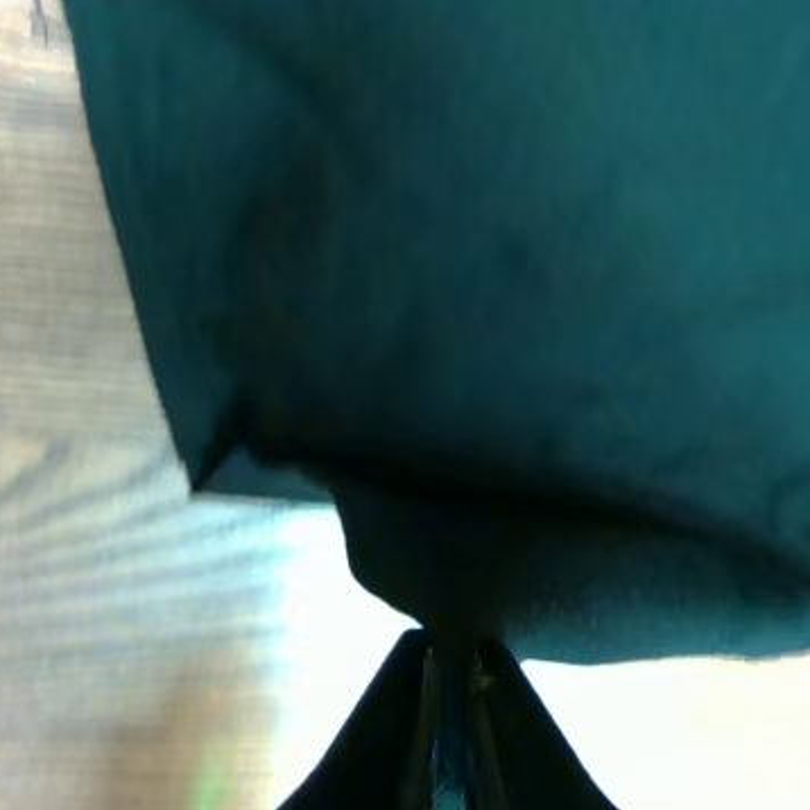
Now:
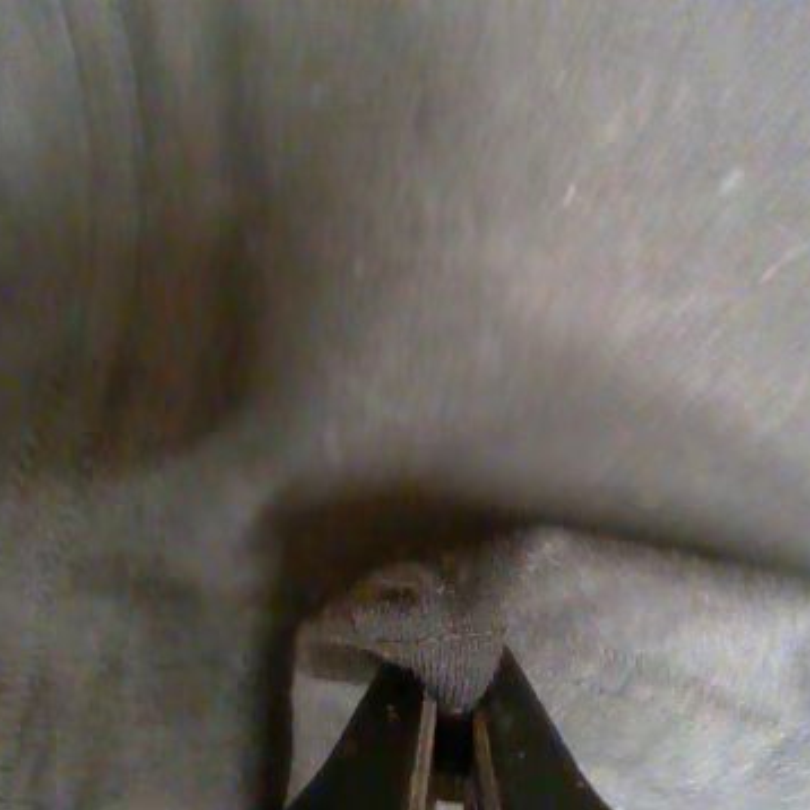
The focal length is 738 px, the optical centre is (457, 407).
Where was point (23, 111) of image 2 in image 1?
out of view
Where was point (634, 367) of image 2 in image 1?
out of view
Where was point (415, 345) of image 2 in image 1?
out of view
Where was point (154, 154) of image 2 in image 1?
out of view
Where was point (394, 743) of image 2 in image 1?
on the gripper
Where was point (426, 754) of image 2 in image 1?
on the gripper
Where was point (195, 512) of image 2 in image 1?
out of view
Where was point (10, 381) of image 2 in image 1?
out of view
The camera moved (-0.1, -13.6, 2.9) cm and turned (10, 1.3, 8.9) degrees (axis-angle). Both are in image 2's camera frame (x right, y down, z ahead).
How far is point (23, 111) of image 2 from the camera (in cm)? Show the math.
In image 1: out of view, so can't triangulate
Depth by eye: about 10.8 cm
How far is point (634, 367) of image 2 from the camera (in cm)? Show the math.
In image 1: out of view, so can't triangulate
Depth by eye: about 13.4 cm
